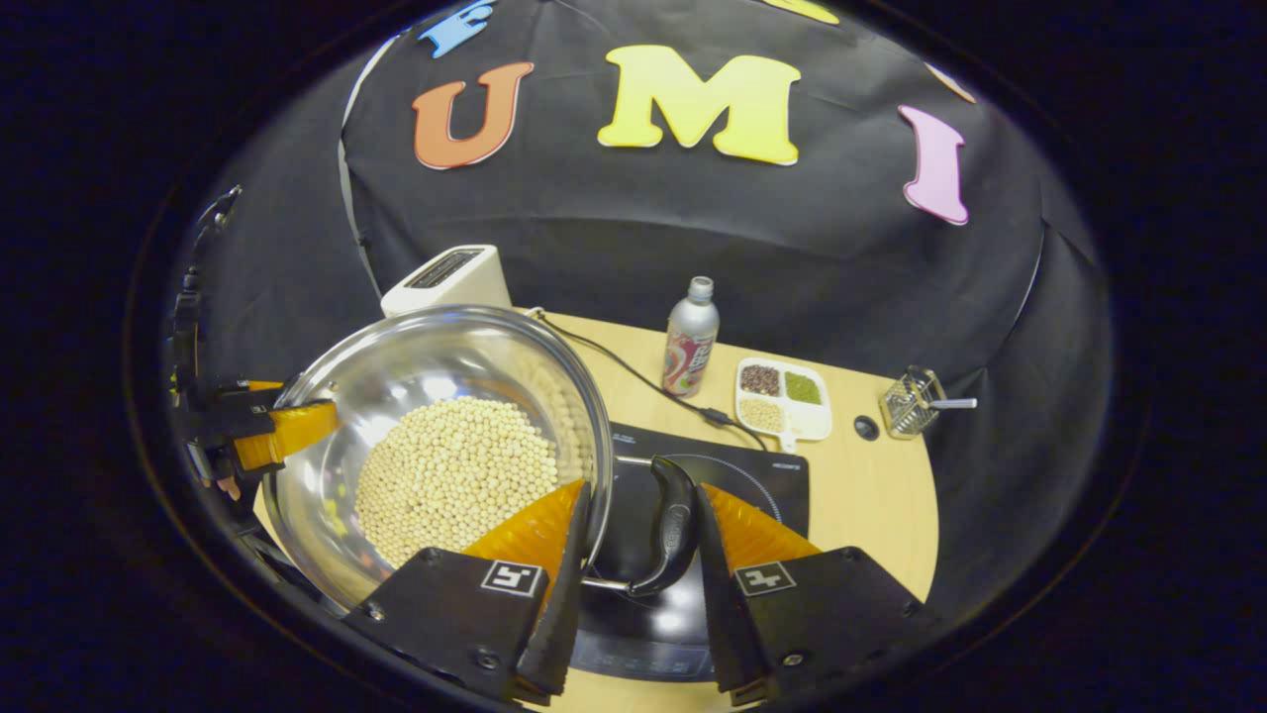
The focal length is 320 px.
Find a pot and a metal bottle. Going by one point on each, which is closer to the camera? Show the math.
Pot: pixel (445, 388), depth ~ 23.4 cm
Metal bottle: pixel (690, 337), depth ~ 38.3 cm
Depths: 23.4 < 38.3
Answer: pot
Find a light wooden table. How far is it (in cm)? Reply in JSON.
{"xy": [871, 495], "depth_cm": 31.2}
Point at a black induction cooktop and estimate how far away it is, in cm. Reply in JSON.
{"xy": [742, 475], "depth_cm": 31.5}
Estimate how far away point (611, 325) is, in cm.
59.4
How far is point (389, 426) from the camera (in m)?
0.21
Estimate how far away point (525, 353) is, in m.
0.22
